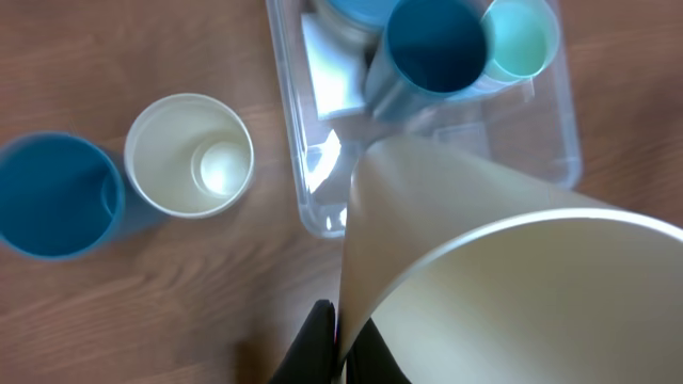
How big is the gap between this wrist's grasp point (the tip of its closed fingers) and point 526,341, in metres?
0.084

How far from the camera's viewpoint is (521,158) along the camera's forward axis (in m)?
0.443

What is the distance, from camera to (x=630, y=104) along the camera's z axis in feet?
1.637

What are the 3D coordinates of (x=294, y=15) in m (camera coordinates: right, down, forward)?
(-0.061, -0.220, 0.426)

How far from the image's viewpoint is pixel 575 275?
12.3 cm

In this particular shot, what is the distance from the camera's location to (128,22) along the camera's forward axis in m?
0.402

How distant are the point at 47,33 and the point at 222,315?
381mm

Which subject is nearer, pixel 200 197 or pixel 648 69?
pixel 200 197

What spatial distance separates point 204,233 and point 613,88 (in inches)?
23.48

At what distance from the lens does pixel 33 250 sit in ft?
0.819

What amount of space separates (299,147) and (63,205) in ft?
0.723

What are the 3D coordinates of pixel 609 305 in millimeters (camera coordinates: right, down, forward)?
(90, 38, 115)

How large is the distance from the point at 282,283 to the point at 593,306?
35.7 centimetres

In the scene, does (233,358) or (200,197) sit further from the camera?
(233,358)

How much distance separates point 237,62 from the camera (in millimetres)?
420

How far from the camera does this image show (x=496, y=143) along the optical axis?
46.4 cm

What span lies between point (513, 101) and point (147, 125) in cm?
40.0

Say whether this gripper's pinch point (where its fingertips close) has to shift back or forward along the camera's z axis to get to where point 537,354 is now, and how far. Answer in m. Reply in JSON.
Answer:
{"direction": "forward", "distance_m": 0.034}

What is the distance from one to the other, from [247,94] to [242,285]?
9.17 inches

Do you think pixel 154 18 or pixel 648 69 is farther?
pixel 648 69

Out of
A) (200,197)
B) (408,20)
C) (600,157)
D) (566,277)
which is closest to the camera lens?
(566,277)

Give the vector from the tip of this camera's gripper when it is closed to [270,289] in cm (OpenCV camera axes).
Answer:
(-8.9, 8.5, 33.2)

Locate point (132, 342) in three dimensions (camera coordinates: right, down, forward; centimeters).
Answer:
(-24.8, 17.6, 40.4)

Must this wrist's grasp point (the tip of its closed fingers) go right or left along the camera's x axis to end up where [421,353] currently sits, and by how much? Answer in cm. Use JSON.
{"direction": "right", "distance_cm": 3.1}

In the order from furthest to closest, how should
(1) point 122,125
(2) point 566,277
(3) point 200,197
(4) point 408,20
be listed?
(1) point 122,125
(3) point 200,197
(4) point 408,20
(2) point 566,277

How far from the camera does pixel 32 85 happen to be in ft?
1.272

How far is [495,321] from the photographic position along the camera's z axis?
0.458ft
